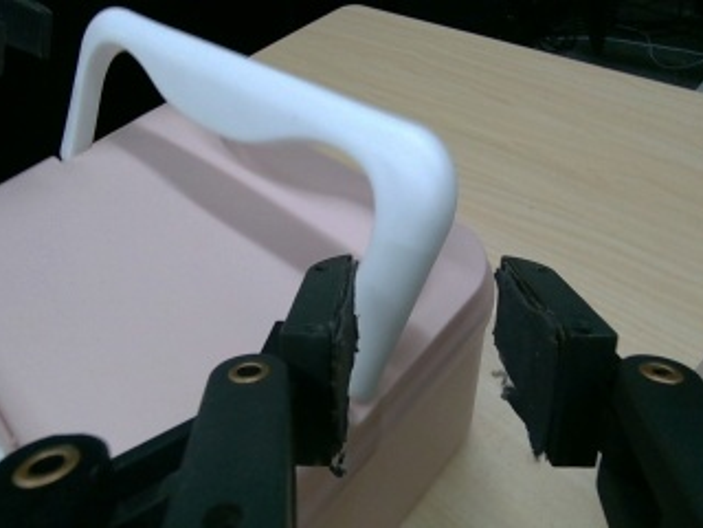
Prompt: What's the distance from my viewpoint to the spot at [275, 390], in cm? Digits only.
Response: 6.4

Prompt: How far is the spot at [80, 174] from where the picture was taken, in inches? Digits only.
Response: 9.0

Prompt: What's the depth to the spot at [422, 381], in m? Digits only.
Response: 0.169

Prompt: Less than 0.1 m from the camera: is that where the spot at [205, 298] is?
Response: no

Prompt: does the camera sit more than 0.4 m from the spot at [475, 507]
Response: no

